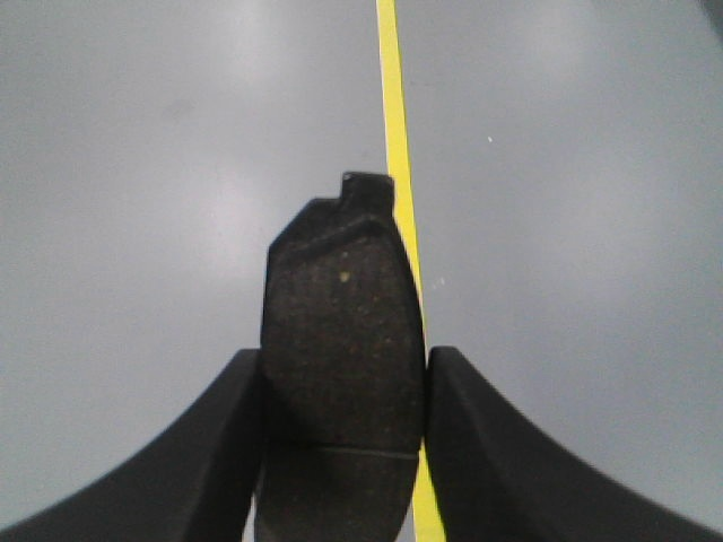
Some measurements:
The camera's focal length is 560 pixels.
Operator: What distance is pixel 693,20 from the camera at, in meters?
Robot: 1.632 meters
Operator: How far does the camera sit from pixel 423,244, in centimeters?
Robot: 124.7 centimeters
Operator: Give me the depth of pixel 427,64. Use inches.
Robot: 60.7 inches
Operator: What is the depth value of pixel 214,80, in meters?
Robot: 1.484 meters
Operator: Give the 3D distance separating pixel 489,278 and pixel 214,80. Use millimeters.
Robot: 878 millimeters
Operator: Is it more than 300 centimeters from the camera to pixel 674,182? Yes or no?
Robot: No
